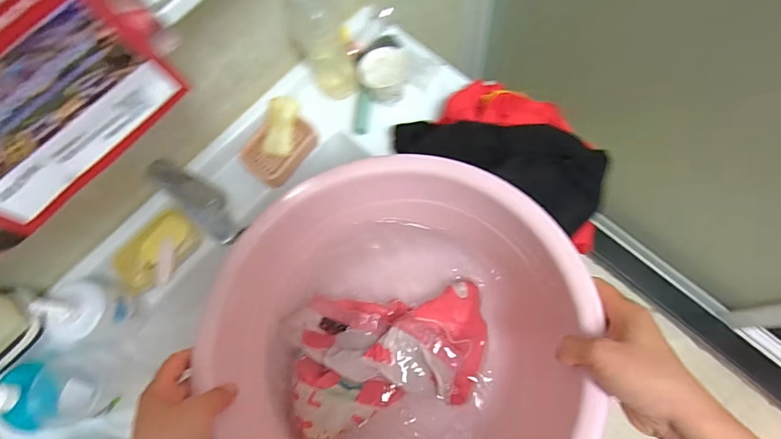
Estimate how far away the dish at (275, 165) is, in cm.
70.6
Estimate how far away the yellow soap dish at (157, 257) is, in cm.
66.6
